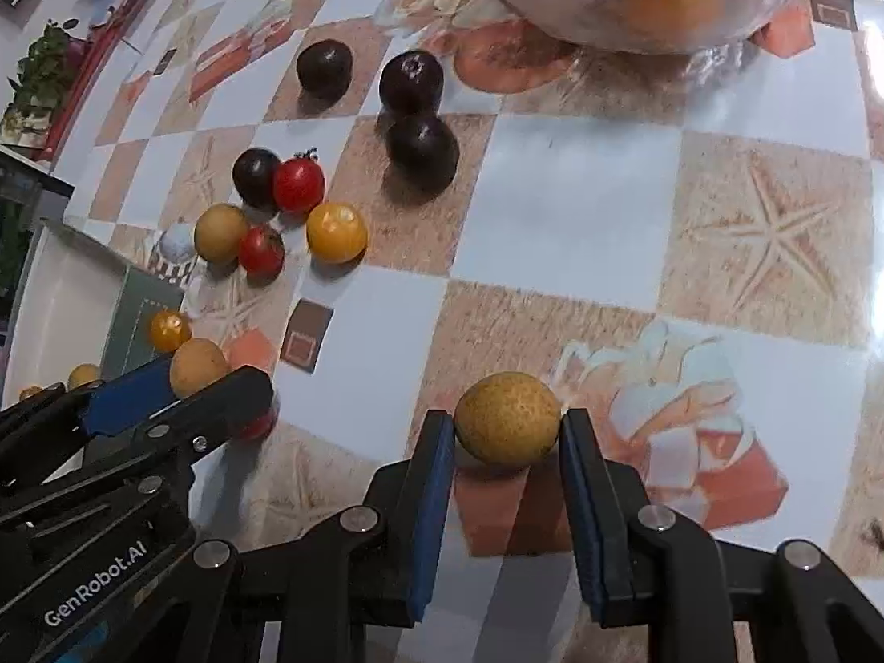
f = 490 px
Comparing closeness to the camera, which of these claims is a mistake: the small orange tomato @ (171,328) is nearer or the tan round fruit @ (509,414) is nearer?
the small orange tomato is nearer
If a robot told to pick up whichever of the tan round fruit @ (509,414) or the small orange tomato @ (171,328) is on the left grabbed the wrong one, which did it grab?
the tan round fruit
In a camera coordinate system whose z axis points into the scene, would the tan round fruit @ (509,414) sit at a lower z than the small orange tomato @ (171,328)?
yes
Reading this photo left to right like a line of text, which comes first, the small orange tomato @ (171,328) or the tan round fruit @ (509,414)?
the small orange tomato
